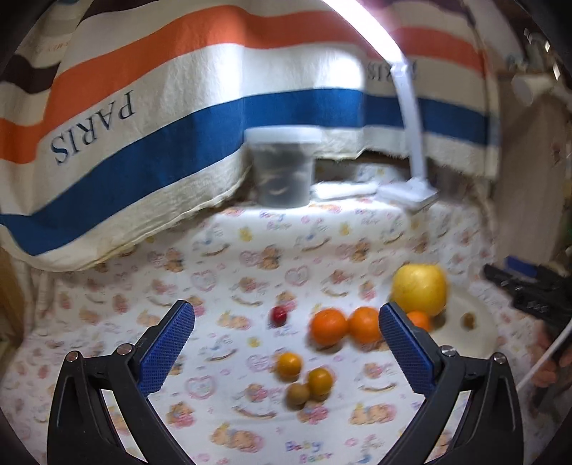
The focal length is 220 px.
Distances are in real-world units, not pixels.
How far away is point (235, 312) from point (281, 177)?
0.644 feet

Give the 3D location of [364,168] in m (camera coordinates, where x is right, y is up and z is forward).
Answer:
(0.154, 0.137, 0.391)

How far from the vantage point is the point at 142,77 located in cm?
15.6

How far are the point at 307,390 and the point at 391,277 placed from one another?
24.3cm

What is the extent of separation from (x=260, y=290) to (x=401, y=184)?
31.4 cm

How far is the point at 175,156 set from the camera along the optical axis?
7.98 inches

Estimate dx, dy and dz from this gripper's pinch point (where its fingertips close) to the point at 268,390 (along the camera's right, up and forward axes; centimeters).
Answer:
(-1.7, -12.4, 6.0)

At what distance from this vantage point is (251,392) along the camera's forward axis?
0.615 ft

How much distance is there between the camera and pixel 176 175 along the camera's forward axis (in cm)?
21.0

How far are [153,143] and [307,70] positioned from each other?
0.236 m

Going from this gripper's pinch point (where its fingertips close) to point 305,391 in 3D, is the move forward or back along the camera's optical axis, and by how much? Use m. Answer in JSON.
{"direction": "forward", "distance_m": 0.043}

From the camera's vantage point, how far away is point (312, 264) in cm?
30.7

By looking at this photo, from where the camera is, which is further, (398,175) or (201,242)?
(398,175)

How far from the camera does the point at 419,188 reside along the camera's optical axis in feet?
1.140

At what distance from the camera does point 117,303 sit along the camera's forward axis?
26.3cm

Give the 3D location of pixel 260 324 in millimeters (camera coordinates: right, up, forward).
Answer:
(-33, -118, 287)

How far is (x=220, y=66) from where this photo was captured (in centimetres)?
18.3

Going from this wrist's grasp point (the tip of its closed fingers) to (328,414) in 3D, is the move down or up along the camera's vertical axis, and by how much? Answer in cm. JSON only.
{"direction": "down", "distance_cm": 13.6}

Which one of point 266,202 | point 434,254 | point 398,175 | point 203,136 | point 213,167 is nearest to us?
point 203,136

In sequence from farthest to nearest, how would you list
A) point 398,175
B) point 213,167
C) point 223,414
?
point 398,175
point 213,167
point 223,414

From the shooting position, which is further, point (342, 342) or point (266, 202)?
point (266, 202)

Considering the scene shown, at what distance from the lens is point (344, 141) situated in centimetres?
29.5

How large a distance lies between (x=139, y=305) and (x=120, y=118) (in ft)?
0.859

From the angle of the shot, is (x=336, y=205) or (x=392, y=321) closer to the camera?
(x=392, y=321)

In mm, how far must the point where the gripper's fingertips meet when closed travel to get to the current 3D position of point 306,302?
196

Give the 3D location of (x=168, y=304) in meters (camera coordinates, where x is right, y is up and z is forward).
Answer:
(-0.172, -0.097, 0.282)

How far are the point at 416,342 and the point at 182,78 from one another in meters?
0.287
